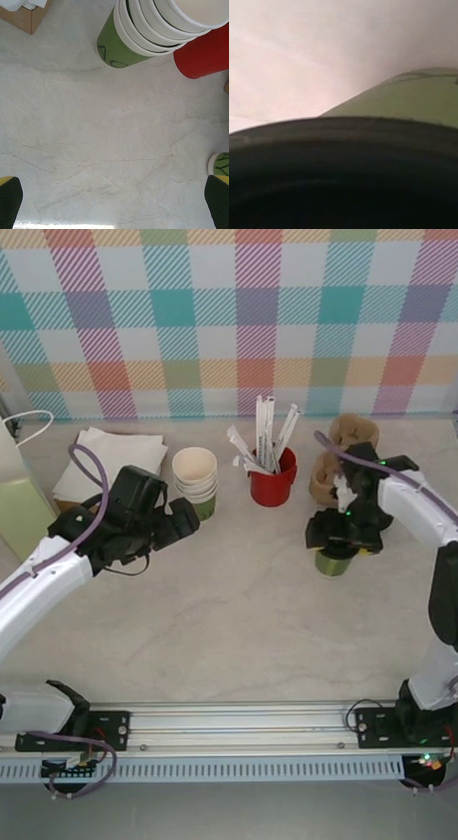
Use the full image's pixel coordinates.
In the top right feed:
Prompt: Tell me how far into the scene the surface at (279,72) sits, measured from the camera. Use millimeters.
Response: about 168 millimeters

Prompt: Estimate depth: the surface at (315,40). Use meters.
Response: about 0.160 meters

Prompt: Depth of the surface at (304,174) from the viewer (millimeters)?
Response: about 54 millimeters

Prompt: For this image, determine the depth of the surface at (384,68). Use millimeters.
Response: about 156 millimeters

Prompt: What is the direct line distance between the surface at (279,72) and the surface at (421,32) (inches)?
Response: about 2.0 inches

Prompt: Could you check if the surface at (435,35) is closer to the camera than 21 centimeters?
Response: yes

